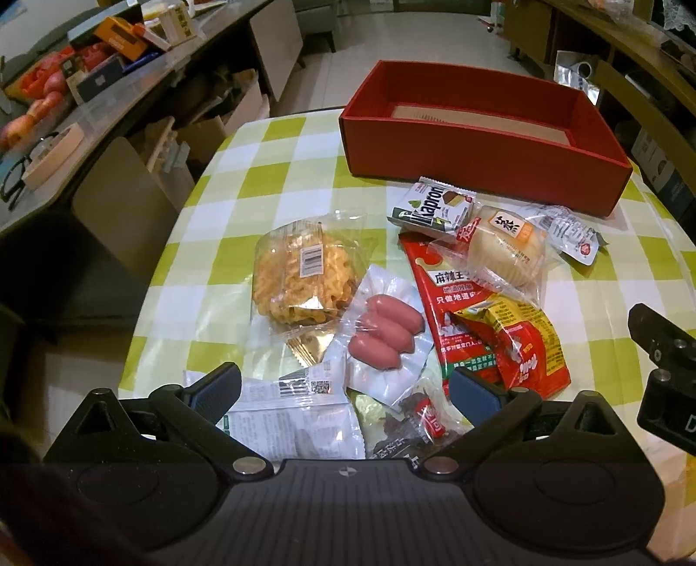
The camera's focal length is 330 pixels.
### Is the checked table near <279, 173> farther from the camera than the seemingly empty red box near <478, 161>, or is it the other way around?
The checked table

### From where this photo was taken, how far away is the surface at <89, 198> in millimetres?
233mm

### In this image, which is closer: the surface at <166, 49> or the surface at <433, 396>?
The surface at <433, 396>

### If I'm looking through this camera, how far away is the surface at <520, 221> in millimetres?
221mm

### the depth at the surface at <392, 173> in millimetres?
310mm

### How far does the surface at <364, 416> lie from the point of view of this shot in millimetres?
212mm

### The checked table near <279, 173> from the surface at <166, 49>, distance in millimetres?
440mm

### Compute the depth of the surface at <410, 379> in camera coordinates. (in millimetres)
220mm

